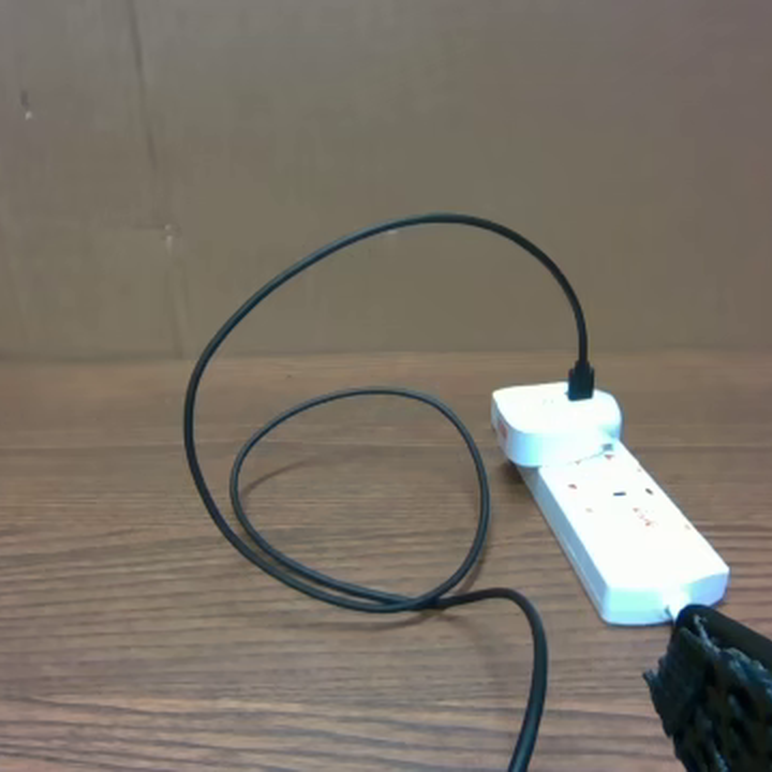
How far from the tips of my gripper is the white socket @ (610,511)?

The gap is 31.4 cm.

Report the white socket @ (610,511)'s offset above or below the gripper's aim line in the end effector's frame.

Go 14.5 cm down.

